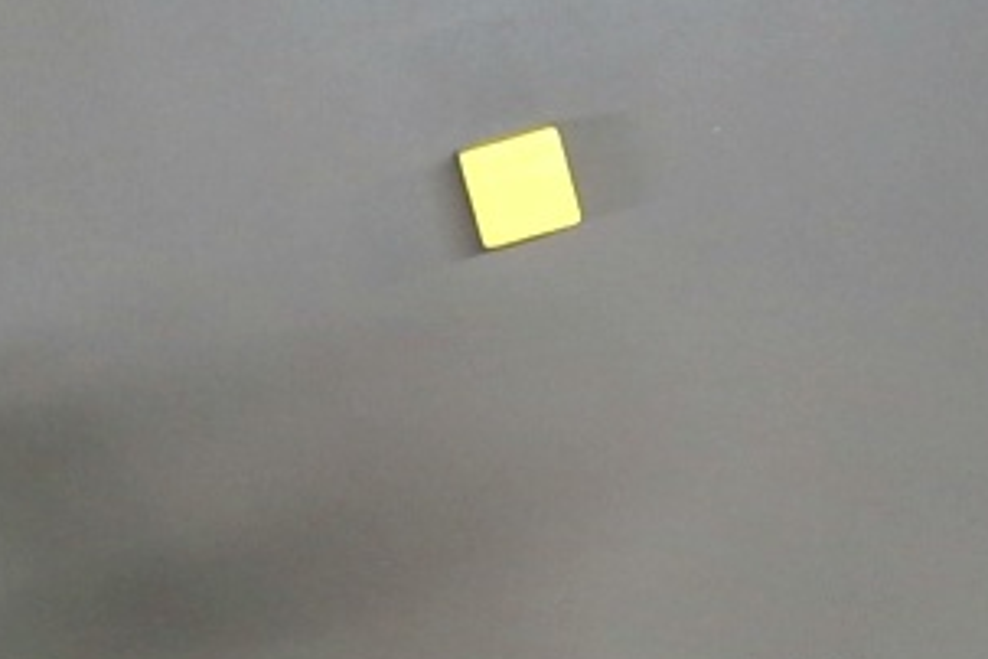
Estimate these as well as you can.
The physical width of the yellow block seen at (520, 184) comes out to 0.050 m.
